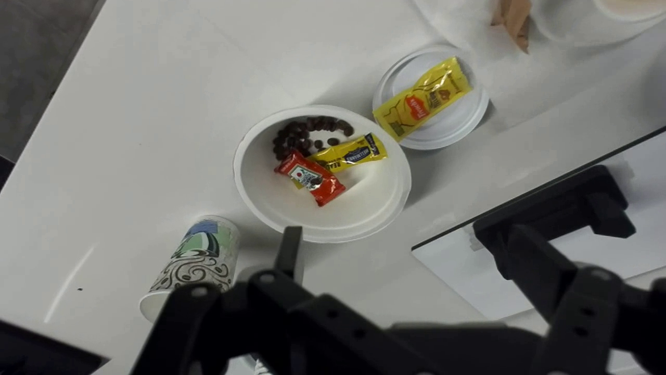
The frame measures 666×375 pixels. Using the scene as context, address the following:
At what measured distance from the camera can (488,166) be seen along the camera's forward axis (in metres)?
0.376

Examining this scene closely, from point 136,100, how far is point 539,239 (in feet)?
1.142

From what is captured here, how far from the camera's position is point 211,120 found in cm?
36.0

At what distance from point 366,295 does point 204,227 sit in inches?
9.78

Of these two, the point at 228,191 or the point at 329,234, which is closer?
the point at 329,234

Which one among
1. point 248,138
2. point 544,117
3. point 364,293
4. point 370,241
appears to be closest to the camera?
point 248,138

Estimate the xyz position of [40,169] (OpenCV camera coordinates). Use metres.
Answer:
(-0.324, -0.024, 0.419)

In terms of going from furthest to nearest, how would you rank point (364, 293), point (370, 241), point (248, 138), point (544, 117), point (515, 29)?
point (364, 293), point (370, 241), point (544, 117), point (248, 138), point (515, 29)

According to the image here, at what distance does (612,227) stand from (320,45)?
0.970ft

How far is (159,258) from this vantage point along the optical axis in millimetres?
520

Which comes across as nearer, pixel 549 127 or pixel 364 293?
pixel 549 127

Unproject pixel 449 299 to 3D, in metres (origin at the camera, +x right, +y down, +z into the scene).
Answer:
(0.160, 0.153, 0.536)

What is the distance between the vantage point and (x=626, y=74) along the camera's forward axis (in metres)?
0.303

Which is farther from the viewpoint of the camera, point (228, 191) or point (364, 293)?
point (364, 293)

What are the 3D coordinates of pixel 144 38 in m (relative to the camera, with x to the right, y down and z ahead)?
(-0.155, -0.124, 0.311)

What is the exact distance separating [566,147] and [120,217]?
495 mm

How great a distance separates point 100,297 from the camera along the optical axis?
60.3 cm

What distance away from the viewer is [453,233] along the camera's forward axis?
1.445 ft

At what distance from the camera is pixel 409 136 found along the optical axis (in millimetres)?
336

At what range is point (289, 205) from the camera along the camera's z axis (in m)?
0.386

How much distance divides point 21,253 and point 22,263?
2.9 centimetres

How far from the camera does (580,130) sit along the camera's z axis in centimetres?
34.1

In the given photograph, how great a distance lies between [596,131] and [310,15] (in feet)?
0.880
